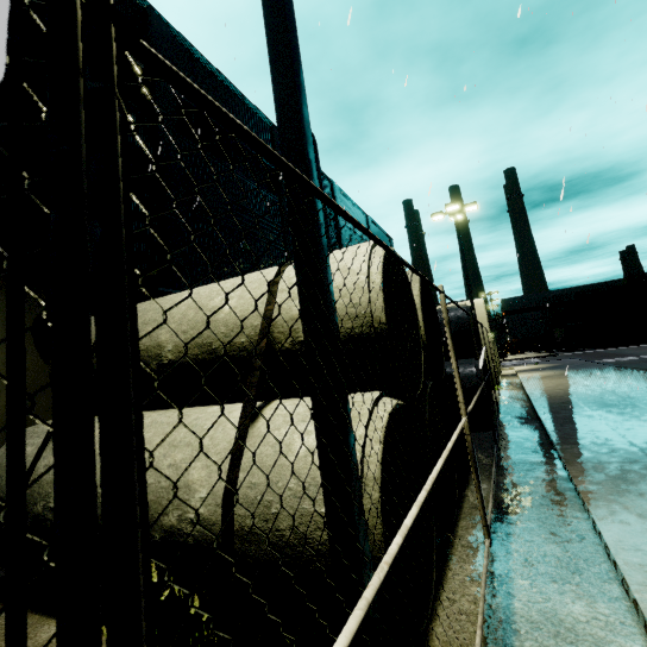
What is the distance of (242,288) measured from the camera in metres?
4.80

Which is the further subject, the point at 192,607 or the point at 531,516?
the point at 531,516

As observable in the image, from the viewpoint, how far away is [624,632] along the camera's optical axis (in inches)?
127

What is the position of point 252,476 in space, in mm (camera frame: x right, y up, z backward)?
(-620, -1286, -3254)

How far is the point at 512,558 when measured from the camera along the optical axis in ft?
14.4

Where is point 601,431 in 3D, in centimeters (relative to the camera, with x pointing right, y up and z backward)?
(601, -232, -881)

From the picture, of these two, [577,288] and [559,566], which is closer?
[559,566]

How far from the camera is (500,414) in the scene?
43.1 ft

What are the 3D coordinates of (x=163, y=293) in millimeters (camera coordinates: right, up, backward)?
(-4851, 927, -11100)

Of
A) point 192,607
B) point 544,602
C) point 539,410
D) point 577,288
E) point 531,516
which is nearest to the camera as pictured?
point 192,607

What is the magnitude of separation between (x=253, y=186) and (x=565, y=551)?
648 inches

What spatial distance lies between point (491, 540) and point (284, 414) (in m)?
3.07

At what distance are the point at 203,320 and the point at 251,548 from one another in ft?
8.75

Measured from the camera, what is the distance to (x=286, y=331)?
4.20 m

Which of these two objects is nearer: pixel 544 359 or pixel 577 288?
pixel 544 359

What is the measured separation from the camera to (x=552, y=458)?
788cm

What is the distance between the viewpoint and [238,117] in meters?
16.8

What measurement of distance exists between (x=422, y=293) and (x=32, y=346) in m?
8.05

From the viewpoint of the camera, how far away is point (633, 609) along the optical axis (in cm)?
348

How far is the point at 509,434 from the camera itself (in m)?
10.1

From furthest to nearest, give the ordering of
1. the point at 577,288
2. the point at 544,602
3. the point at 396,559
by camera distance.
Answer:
the point at 577,288 → the point at 396,559 → the point at 544,602

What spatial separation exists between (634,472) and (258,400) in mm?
5762

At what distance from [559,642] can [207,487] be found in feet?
9.89
